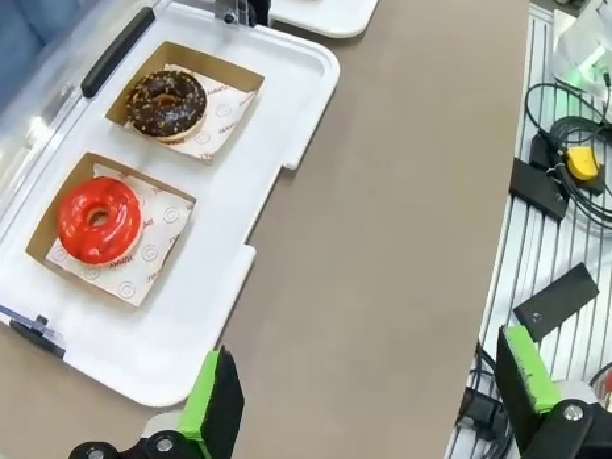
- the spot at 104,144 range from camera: 50.9 centimetres
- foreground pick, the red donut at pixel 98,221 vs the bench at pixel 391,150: the red donut
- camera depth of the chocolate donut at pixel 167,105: 50.3 centimetres
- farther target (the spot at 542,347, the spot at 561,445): the spot at 542,347
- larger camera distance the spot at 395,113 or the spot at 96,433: the spot at 395,113
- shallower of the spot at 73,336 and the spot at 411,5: the spot at 73,336
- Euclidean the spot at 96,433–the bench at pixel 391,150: 44.3 centimetres
